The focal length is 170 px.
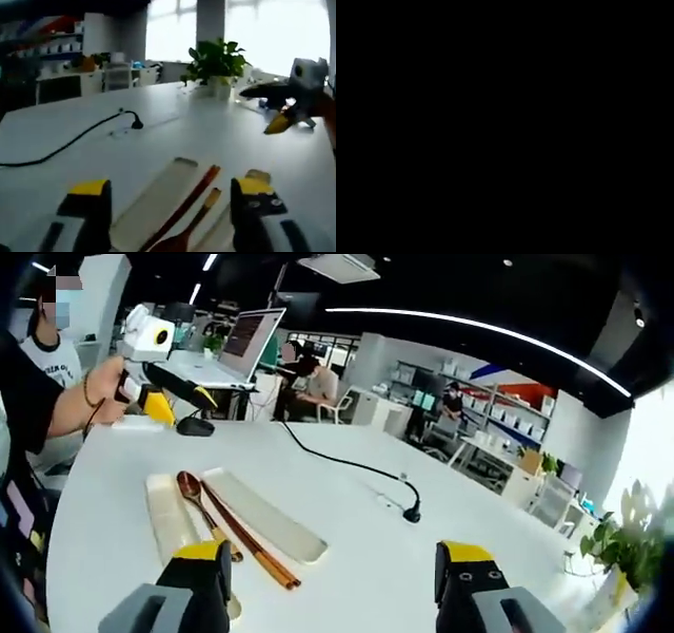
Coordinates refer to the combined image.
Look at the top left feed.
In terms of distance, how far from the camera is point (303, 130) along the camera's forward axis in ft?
1.643

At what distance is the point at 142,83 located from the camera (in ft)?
10.161

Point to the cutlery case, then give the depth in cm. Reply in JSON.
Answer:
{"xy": [156, 205], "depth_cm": 24.6}

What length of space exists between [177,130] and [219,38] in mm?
764

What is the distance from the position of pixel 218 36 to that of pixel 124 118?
8.632 ft

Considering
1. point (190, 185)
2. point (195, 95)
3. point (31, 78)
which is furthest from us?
point (31, 78)

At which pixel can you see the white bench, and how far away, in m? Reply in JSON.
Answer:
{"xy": [176, 134], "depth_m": 0.490}

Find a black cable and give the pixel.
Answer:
(65, 145)

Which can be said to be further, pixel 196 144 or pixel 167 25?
pixel 167 25

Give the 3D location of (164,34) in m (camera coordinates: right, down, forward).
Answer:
(-0.103, -2.112, 3.433)

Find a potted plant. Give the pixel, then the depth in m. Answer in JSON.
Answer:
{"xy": [215, 63], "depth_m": 0.908}

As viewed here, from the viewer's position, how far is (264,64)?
207.5cm

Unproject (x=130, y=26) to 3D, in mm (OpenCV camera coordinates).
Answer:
(-1186, -2976, 4280)

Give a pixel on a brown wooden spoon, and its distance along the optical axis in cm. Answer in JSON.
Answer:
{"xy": [179, 240], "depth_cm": 17.5}

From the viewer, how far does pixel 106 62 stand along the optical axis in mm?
2758

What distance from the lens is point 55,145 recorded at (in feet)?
1.251

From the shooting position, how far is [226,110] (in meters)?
0.718

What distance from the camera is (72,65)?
255.6cm

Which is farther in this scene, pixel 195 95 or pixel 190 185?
pixel 195 95

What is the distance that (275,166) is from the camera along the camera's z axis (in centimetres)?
32.2

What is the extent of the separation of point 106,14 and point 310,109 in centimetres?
558.6

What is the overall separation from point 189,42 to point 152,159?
3.213 m
